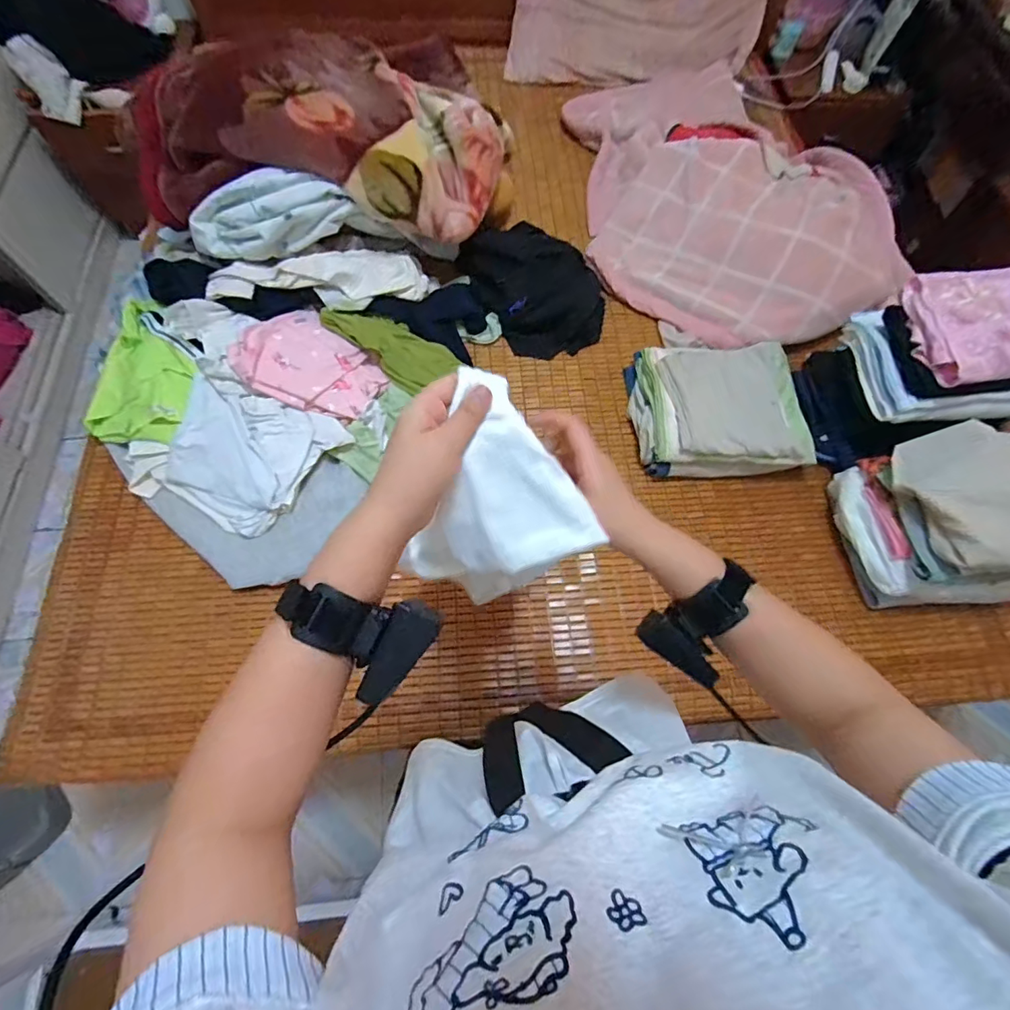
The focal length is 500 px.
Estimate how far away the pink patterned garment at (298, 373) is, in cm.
96.9
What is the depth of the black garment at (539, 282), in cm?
113.6
